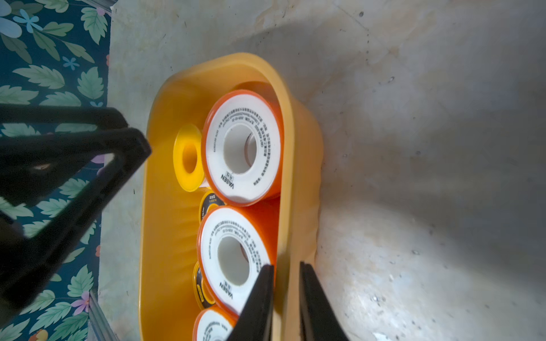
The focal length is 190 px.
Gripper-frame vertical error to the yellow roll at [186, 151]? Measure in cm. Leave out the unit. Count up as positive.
2.4
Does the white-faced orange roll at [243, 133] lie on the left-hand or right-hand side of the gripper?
left
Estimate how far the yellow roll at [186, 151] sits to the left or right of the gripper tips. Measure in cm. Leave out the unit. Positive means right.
-8.4
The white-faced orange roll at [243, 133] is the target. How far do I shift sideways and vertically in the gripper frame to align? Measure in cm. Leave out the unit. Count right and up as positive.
[-2.7, 4.7]
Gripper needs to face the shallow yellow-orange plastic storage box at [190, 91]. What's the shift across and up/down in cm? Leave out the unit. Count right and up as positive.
[-7.2, 7.0]
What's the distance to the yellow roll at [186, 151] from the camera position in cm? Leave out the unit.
17.0
